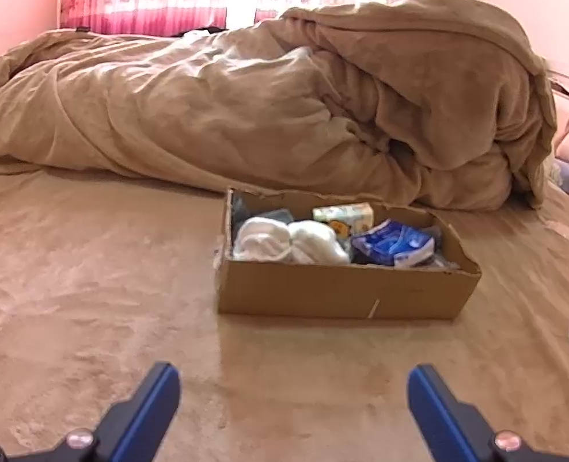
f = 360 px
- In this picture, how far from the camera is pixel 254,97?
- That's 18.1 in.
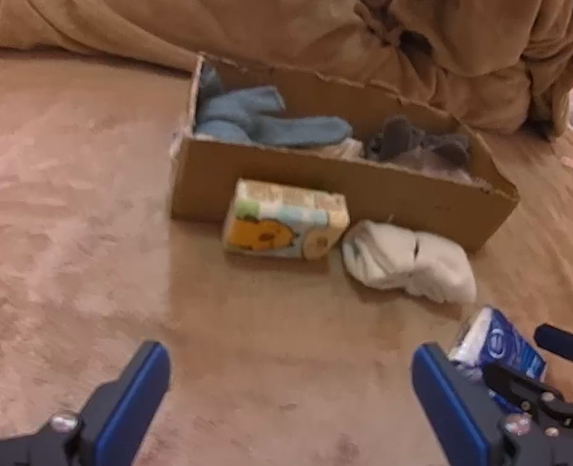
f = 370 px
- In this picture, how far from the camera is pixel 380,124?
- That's 12.8 in.
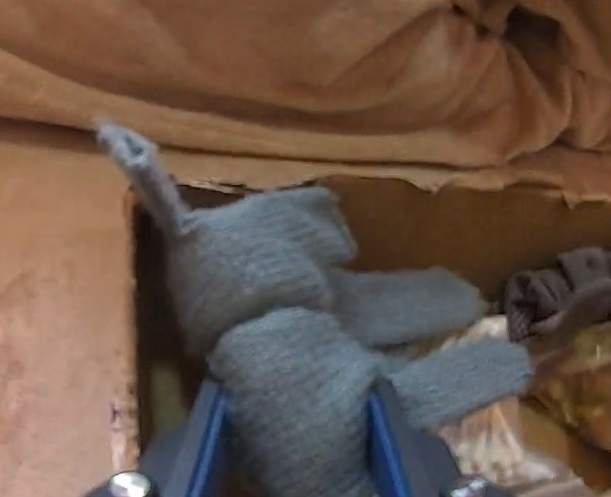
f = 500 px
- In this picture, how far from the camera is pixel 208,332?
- That's 4.7 in.
